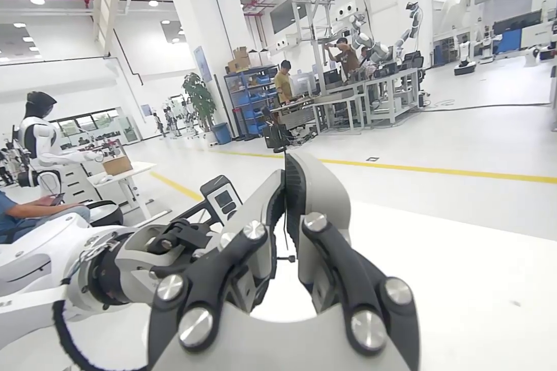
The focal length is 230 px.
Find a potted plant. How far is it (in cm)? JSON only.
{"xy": [199, 99], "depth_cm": 553.5}
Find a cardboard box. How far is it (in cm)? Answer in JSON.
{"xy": [117, 165], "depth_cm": 255.1}
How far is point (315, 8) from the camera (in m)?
4.127
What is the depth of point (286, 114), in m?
4.213
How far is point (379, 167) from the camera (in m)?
2.515
